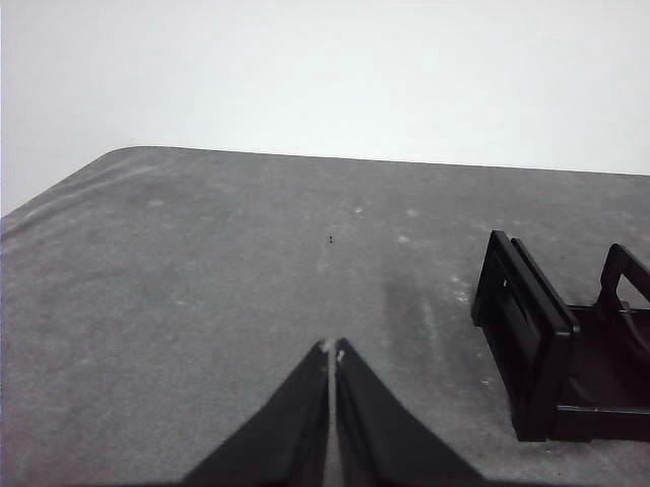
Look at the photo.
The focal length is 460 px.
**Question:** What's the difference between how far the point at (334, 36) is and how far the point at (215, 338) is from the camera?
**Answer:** 30.6cm

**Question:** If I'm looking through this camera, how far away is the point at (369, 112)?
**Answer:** 68.6cm

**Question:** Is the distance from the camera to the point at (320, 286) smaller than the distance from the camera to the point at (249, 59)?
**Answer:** yes

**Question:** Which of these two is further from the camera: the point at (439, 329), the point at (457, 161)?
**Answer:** the point at (457, 161)

